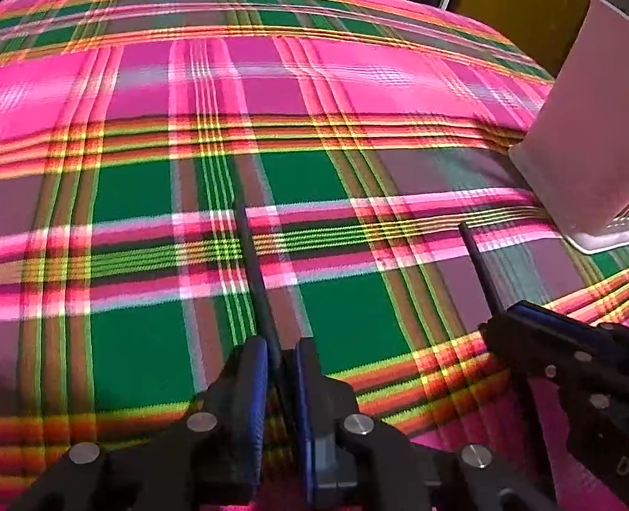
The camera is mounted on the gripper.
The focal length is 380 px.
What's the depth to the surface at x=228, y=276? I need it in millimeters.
About 140 mm.
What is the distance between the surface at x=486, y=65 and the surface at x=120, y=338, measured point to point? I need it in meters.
About 0.428 m.
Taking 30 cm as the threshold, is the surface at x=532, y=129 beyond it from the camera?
Nope.
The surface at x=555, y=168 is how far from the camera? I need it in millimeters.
About 215 mm.
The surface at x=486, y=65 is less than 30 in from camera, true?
Yep.
